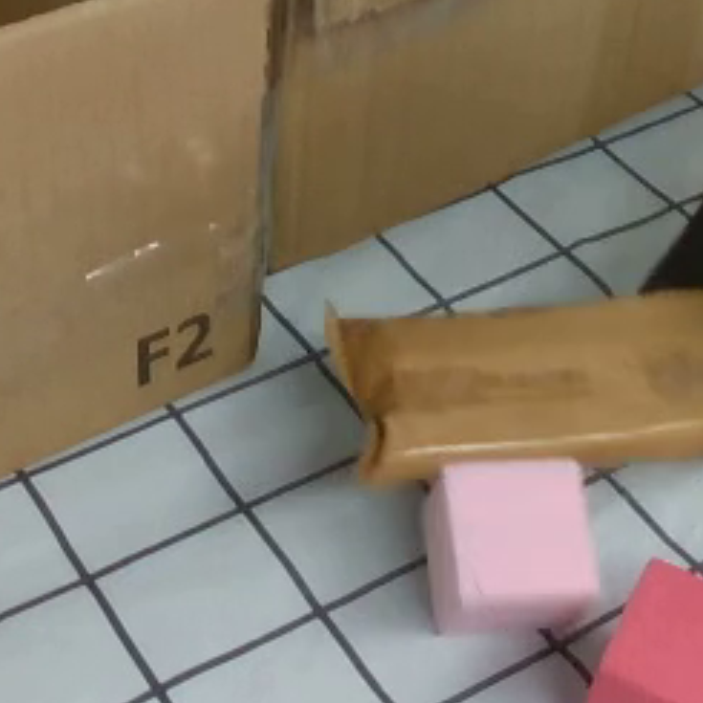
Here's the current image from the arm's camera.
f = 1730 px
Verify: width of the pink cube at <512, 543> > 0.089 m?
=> no
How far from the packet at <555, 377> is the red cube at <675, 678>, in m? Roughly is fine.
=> 0.09 m
